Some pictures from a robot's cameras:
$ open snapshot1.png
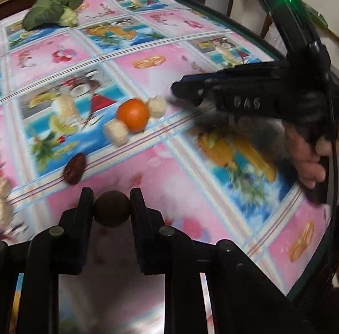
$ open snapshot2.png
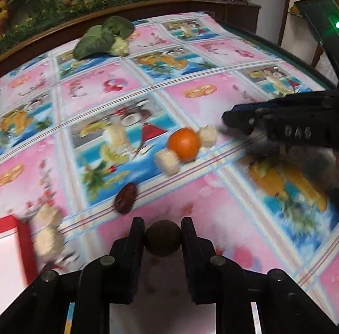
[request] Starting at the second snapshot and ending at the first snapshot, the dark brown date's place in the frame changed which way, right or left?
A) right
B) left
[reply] B
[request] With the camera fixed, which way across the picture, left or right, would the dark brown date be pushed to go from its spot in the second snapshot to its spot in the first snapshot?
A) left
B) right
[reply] A
